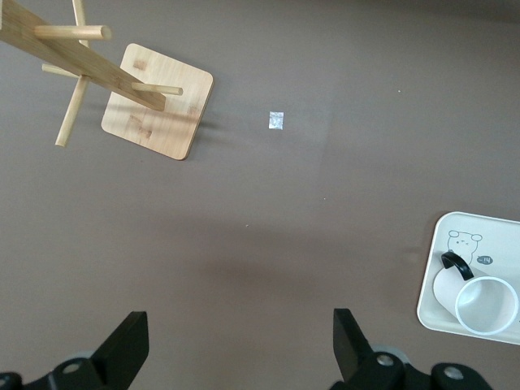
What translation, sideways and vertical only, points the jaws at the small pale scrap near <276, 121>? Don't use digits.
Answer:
Three centimetres to the right; sixteen centimetres up.
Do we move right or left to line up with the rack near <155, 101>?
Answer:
Left.
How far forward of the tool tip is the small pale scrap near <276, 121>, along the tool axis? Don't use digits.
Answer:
Forty centimetres.
